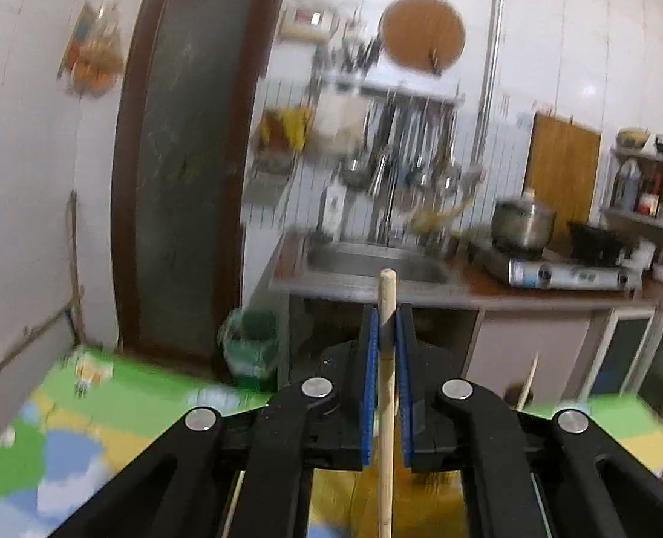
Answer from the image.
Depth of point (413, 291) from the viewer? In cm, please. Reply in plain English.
Point (413, 291) lies at roughly 101.9 cm from the camera.
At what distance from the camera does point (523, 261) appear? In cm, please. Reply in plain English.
Point (523, 261) appears at a camera distance of 111.9 cm.
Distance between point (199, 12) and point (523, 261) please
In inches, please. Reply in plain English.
Between point (199, 12) and point (523, 261), the distance is 63.3 in.
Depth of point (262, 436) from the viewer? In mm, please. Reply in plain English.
From where the picture was taken, point (262, 436) is about 68 mm away.
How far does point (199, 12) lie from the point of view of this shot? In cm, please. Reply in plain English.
From the viewpoint of this photo, point (199, 12) is 123.8 cm away.
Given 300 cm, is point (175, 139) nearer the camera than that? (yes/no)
yes
